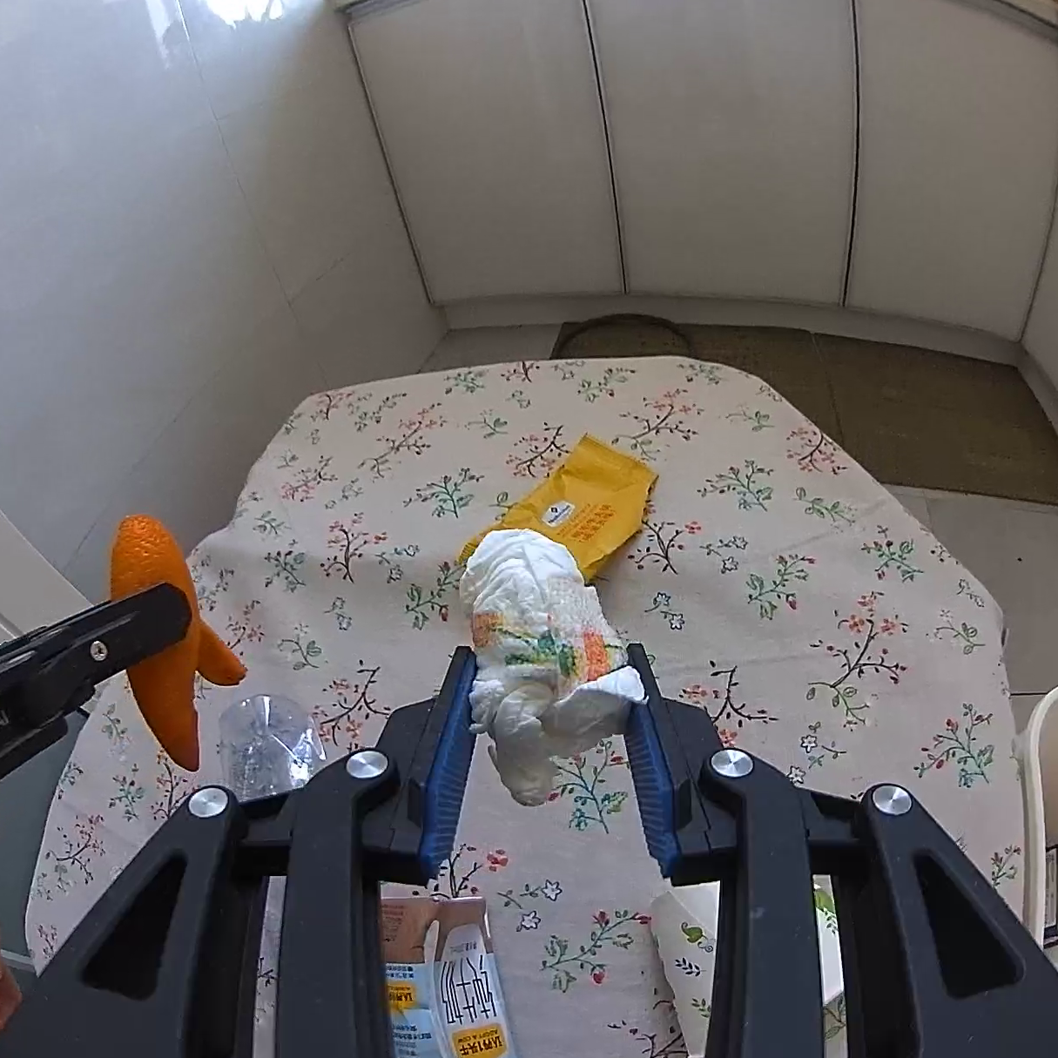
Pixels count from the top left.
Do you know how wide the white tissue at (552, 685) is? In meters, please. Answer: 0.030
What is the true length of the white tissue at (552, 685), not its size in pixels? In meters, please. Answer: 0.048
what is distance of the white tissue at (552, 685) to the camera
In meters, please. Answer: 0.100
